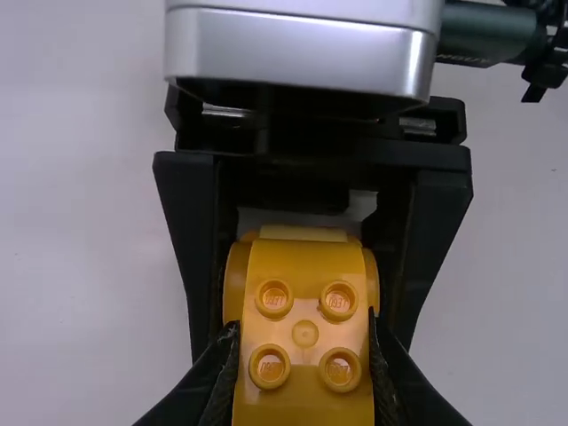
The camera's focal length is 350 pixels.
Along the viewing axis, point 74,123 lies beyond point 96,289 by 5.0 centimetres.
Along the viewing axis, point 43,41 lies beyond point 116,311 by 9.5 centimetres.
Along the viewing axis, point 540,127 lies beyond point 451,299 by 6.2 centimetres.
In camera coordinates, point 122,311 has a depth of 14.5 centimetres.
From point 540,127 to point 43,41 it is 33.8 centimetres.
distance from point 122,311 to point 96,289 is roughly 1.6 centimetres
